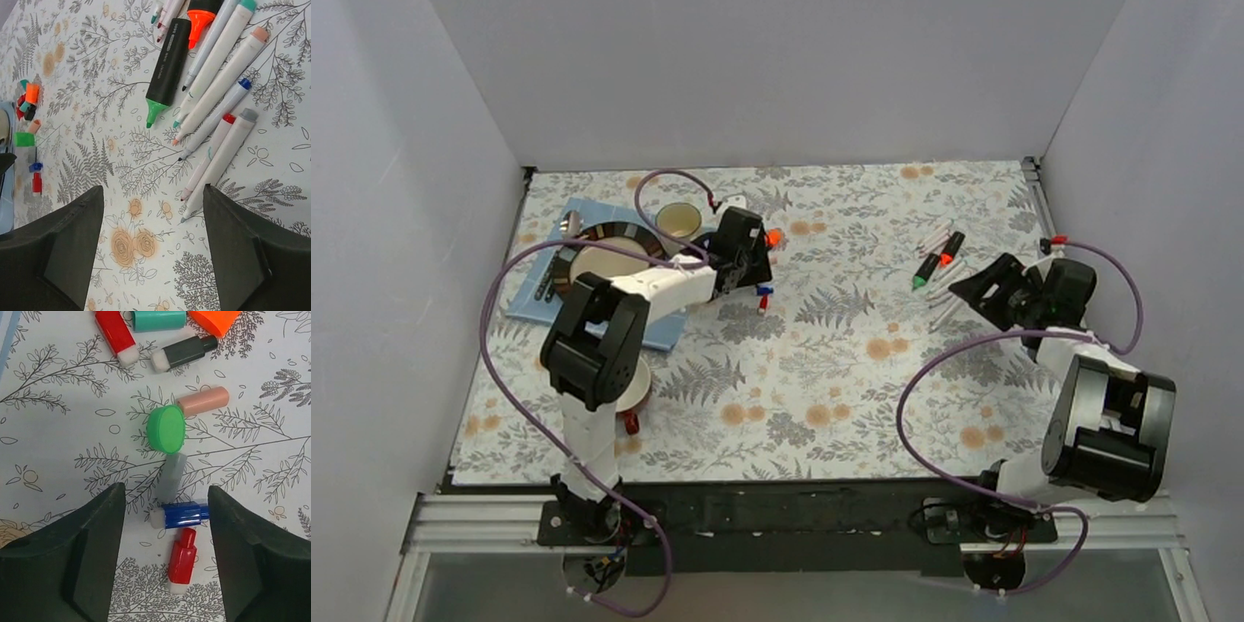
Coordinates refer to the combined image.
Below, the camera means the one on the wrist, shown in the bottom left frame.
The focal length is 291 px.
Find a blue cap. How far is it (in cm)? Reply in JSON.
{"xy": [185, 514], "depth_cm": 17.7}
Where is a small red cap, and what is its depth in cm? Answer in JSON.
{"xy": [182, 556], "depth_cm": 18.0}
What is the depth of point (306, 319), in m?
0.195
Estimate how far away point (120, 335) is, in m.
0.159
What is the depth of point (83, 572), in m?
0.085
